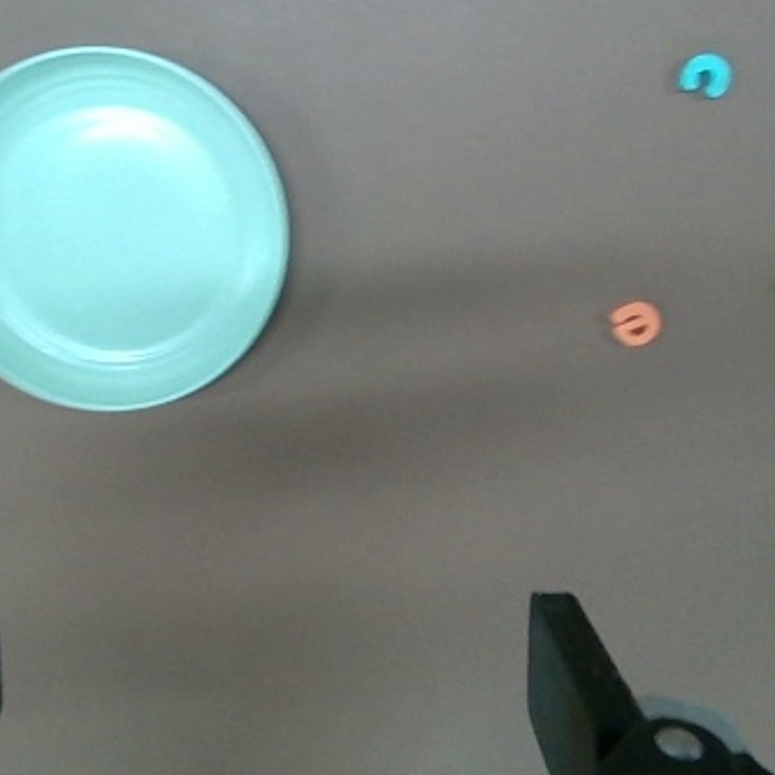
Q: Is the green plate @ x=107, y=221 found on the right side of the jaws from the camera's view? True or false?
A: false
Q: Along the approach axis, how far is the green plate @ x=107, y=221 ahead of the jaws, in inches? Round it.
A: 14 in
